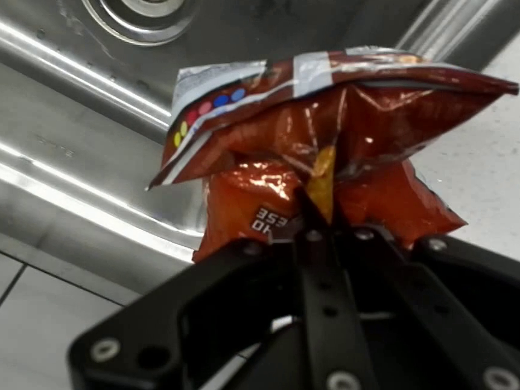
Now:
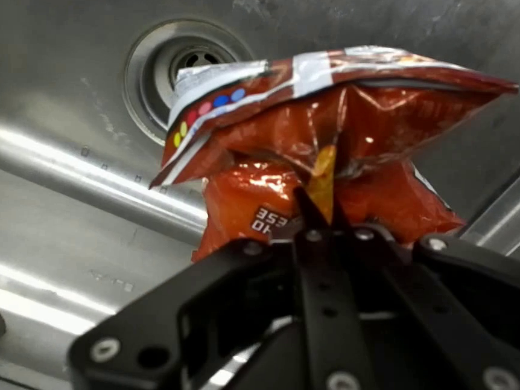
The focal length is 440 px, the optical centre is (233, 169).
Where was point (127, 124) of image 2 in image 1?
[79, 10]
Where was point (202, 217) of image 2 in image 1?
[145, 104]
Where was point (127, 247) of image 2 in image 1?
[73, 122]
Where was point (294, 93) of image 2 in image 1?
moved
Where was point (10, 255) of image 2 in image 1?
out of view
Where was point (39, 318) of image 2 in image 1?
out of view
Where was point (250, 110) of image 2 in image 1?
moved
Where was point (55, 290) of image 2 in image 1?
[1, 146]
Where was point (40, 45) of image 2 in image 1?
out of view
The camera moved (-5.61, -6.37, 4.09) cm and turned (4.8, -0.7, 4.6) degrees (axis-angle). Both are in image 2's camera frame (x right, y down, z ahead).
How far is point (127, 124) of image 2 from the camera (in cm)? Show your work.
In image 1: (79, 10)
Lens distortion: small
With the camera's turn undone = (79, 10) rotated by (-4.8, 0.7, -4.6) degrees = (78, 63)
Shift in y = 63 - 124 = -61 px
Pixels from centre = 63 - 169 = -106 px
Depth = (focal length × move down - pixels from centre × move ahead) / shift = (440 × (-6.37) - (-106) × 4.09) / (-61) = (-2802.8 - (-433.54)) / (-61) = -2369.26 / (-61) = 38.8 cm
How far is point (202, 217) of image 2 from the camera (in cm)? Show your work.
In image 1: (145, 104)
Lens distortion: small
With the camera's turn undone = (145, 104) rotated by (-4.8, 0.7, -4.6) degrees = (148, 148)
Shift in y = 148 - 217 = -69 px
Pixels from centre = 148 - 169 = -21 px
Depth = (focal length × move down - pixels from centre × move ahead) / shift = (440 × (-6.37) - (-21) × 4.09) / (-69) = (-2802.8 - (-85.89)) / (-69) = -2716.91 / (-69) = 39.4 cm
